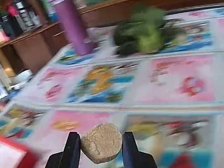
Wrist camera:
In the real world, how wide is the round tan chunk at x=101, y=142?
From the image, the width of the round tan chunk at x=101, y=142 is estimated at 27mm.

how far away is the round tan chunk at x=101, y=142 from the camera in this shot
The distance between the lens and the round tan chunk at x=101, y=142 is 119mm.

